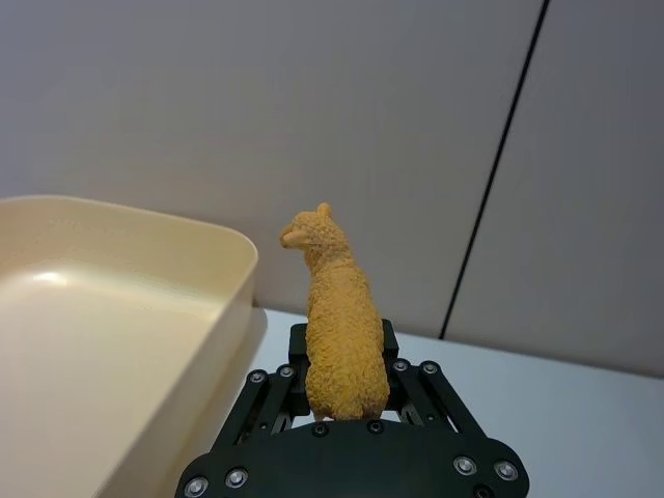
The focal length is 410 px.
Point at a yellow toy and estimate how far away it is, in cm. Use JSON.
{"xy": [347, 378], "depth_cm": 13.8}
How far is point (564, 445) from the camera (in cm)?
29.3
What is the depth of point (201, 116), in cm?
30.7
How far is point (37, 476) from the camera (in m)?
0.24
